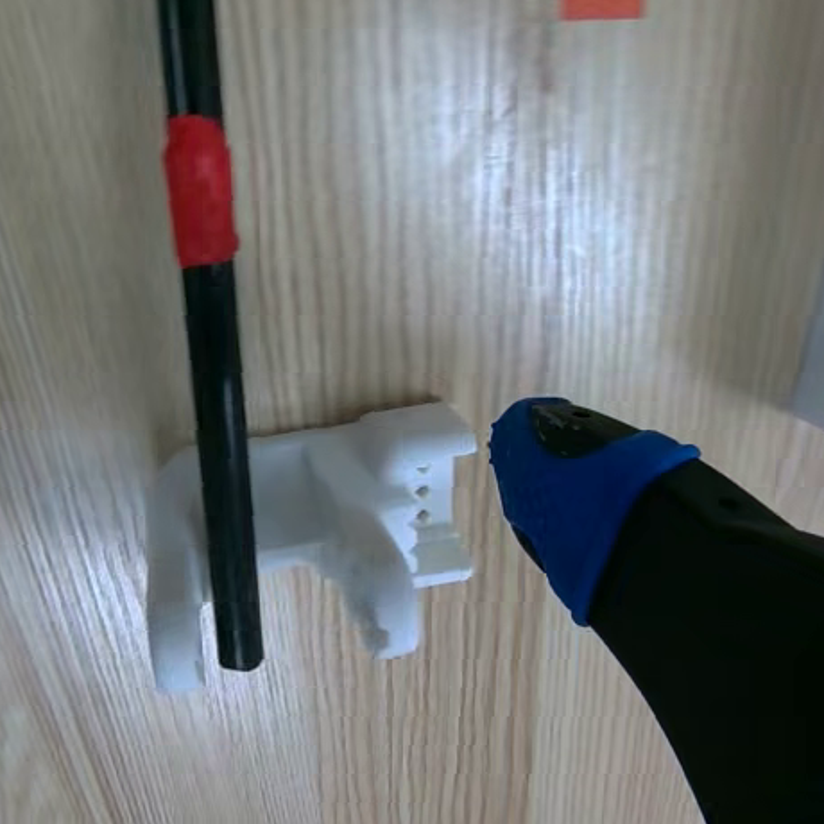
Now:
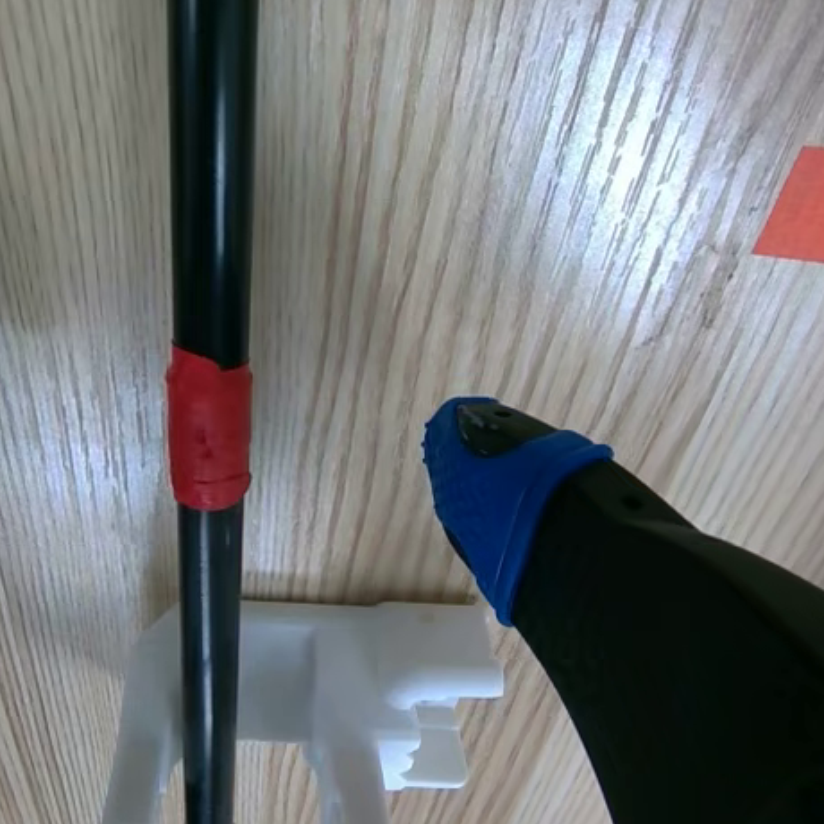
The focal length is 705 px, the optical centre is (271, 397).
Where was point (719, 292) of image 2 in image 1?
[548, 58]
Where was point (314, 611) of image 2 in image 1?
[302, 434]
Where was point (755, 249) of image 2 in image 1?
[563, 16]
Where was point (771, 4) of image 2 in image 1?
out of view
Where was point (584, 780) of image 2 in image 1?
hidden
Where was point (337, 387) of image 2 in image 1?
[276, 199]
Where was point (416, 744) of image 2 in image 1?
[415, 513]
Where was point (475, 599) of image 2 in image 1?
[440, 399]
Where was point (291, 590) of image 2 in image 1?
[278, 421]
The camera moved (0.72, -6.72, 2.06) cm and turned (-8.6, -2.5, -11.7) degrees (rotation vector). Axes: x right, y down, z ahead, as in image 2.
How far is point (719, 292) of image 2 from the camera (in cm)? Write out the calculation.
Same point in image 1: (548, 58)
Lens distortion: small
Without the rotation = (548, 58) rotated by (8.6, 2.5, 11.7) degrees = (691, -16)
Parallax in y = -16 - 292 = -308 px
Pixels from centre = -16 - 397 = -413 px
Depth = (focal length · move down - pixels from centre · move ahead) / parallax = (705 · (-6.72) - (-413) · 2.06) / (-308) = (-4737.6 - (-850.78)) / (-308) = -3886.82 / (-308) = 12.6 cm
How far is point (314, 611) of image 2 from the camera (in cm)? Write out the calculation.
Same point in image 1: (302, 434)
Lens distortion: small
Without the rotation = (302, 434) rotated by (8.6, 2.5, 11.7) degrees = (335, 337)
Parallax in y = 337 - 611 = -274 px
Pixels from centre = 337 - 397 = -60 px
Depth = (focal length · move down - pixels from centre · move ahead) / parallax = (705 · (-6.72) - (-60) · 2.06) / (-274) = (-4737.6 - (-123.6)) / (-274) = -4614 / (-274) = 16.8 cm
